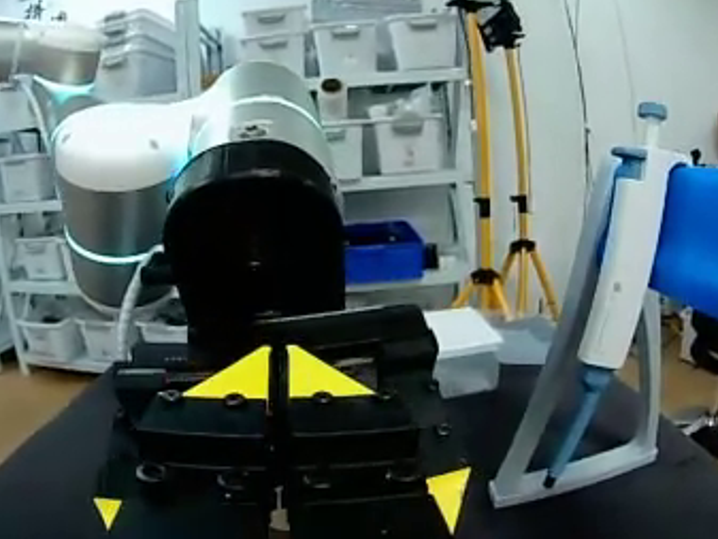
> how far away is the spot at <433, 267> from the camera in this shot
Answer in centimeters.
194.4 centimeters
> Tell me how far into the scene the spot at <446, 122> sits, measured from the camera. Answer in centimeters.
213.5 centimeters
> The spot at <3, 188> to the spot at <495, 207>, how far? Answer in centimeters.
262.0 centimeters
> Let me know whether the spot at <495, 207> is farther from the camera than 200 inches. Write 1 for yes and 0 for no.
0
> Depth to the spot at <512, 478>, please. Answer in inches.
12.7 inches
